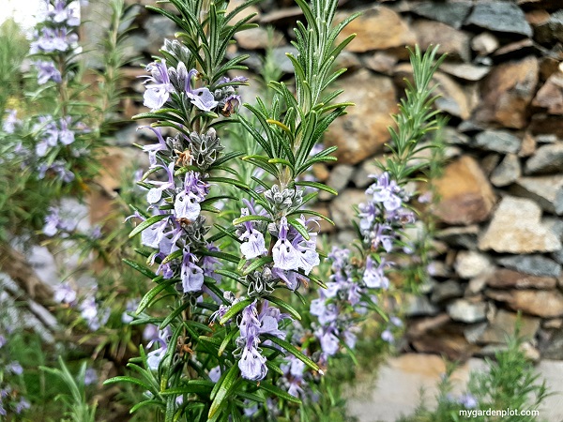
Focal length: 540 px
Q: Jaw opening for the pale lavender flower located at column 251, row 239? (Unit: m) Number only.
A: 0.008
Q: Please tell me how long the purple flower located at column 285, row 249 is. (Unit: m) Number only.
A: 0.017
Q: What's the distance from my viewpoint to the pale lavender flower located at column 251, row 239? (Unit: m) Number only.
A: 0.173
